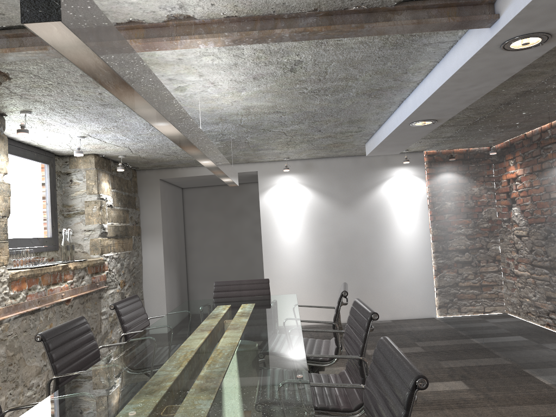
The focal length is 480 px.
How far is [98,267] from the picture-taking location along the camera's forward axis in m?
4.78

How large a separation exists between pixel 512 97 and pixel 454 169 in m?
1.54

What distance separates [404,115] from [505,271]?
5.43 ft

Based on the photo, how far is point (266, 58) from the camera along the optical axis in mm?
2566

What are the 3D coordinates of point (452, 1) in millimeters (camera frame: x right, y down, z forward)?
(737, -875, 2034)

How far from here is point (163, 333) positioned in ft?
8.74

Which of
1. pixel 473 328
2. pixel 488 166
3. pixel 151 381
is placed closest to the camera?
pixel 151 381

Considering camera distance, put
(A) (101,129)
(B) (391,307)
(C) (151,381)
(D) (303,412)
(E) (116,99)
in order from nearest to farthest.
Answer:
(D) (303,412) < (C) (151,381) < (E) (116,99) < (A) (101,129) < (B) (391,307)

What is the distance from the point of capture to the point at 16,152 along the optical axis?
4.13 metres

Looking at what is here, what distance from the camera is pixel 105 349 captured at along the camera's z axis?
479 cm

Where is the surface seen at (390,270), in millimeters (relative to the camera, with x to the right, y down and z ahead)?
(1453, 795, 6209)

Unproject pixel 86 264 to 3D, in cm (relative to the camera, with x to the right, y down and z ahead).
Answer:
(-178, 52, 447)

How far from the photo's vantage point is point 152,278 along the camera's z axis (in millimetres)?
6261

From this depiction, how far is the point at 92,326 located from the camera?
454cm

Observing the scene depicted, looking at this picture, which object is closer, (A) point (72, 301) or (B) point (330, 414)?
(B) point (330, 414)

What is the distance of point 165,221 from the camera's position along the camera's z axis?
651cm

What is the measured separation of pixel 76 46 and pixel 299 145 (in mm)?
4365

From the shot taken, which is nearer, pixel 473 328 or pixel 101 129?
pixel 101 129

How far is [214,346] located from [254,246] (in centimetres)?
536

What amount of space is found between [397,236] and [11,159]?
4.44 m

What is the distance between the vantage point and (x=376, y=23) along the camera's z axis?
2.03m

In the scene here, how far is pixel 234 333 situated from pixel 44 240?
2.80 metres
